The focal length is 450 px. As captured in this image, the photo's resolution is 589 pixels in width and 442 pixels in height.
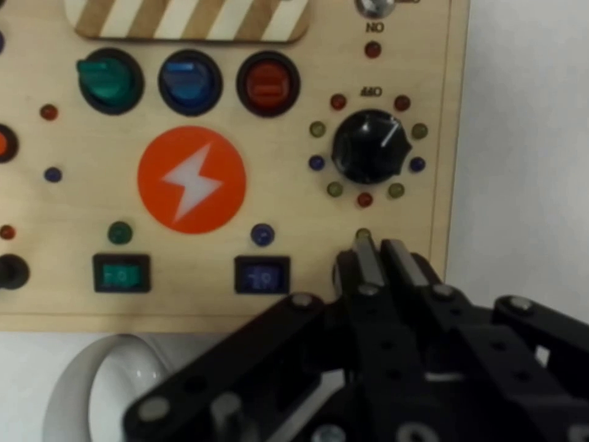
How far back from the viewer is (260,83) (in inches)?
6.21

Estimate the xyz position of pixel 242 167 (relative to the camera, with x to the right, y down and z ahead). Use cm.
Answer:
(-1.9, -2.0, 16.4)

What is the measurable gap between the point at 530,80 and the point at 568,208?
0.190 ft

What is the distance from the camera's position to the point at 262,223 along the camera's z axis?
0.547ft

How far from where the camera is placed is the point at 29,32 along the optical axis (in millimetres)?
157

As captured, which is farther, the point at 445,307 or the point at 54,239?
the point at 54,239

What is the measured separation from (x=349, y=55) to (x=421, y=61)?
25 millimetres

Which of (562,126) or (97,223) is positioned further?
(562,126)

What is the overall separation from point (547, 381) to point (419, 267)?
0.063 meters

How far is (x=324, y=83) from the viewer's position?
0.160 meters

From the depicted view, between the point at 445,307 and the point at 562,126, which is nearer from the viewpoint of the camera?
the point at 445,307

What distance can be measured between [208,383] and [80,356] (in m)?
0.092

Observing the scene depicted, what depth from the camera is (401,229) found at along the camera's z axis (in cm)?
16.8

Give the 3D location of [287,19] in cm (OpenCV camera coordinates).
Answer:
(-0.2, -6.9, 15.4)

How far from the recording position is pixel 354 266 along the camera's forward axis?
0.497 feet

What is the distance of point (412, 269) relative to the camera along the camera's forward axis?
0.146 meters

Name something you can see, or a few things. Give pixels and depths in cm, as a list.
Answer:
- blue switch (263,274): 17.1 cm
- round orange sticker (192,180): 16.5 cm
- wooden board (283,191): 16.6 cm
- green switch (122,273): 17.0 cm
- tiny yellow light (362,233): 16.9 cm
- black knob (371,145): 15.2 cm

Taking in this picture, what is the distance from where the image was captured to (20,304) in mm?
173
